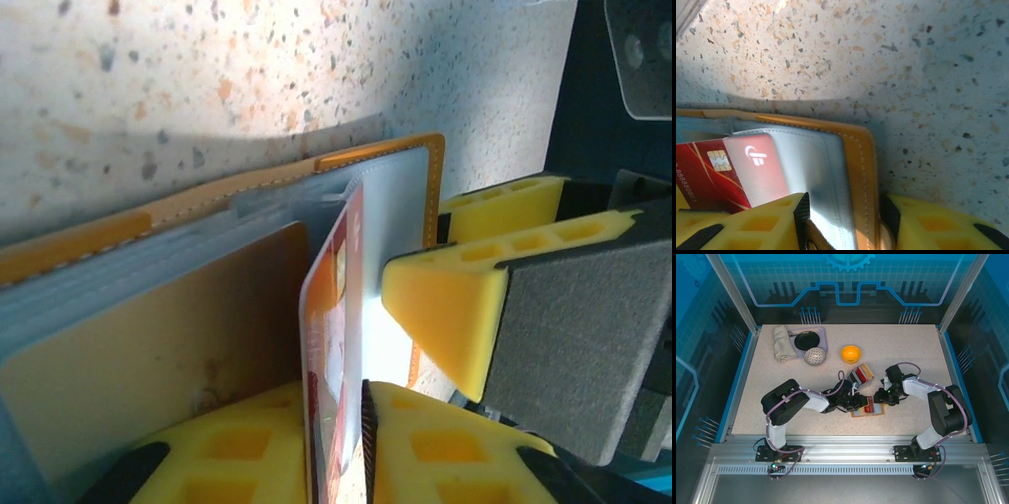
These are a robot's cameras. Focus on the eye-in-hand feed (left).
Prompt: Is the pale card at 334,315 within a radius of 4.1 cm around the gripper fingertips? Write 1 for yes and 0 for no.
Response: 1

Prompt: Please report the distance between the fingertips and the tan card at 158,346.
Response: Around 4.6 cm.

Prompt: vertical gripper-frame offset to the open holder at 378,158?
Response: Up 4.5 cm.

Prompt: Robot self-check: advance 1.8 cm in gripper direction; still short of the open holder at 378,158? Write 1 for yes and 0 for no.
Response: 1

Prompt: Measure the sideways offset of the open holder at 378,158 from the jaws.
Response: Right 1.0 cm.

